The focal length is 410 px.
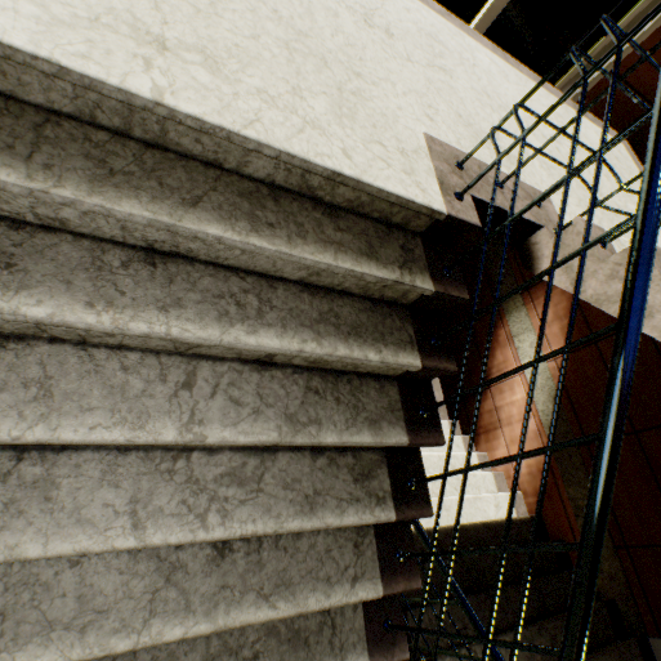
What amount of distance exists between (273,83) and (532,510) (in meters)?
5.25

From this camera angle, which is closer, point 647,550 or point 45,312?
point 45,312

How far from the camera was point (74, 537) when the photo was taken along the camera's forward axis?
123 cm

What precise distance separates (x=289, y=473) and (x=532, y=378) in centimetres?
99

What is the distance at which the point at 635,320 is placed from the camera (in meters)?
1.20

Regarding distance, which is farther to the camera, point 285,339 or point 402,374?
point 402,374

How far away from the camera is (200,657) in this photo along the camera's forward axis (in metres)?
1.54

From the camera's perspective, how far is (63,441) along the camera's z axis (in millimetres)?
1186

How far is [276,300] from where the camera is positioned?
1.57 metres

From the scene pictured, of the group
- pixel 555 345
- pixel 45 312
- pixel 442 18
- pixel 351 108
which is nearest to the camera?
pixel 45 312

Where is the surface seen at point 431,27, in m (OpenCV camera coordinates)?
(0.70, -2.11, 2.87)

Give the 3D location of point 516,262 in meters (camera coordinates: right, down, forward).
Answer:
(2.52, -0.93, 5.60)

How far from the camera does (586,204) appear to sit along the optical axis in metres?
2.87

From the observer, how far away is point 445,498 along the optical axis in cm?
443

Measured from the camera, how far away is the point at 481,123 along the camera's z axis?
8.31 ft

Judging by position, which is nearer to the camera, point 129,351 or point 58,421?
point 58,421

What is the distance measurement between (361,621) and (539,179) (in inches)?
105

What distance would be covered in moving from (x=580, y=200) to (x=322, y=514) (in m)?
2.67

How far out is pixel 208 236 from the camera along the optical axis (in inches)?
52.5

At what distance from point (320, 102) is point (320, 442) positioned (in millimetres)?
1373

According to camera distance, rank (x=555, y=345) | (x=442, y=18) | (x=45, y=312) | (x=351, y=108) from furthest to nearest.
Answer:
(x=555, y=345)
(x=442, y=18)
(x=351, y=108)
(x=45, y=312)

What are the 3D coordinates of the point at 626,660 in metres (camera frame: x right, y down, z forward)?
(2.54, 2.83, 3.53)

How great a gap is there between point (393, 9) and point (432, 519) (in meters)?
4.35
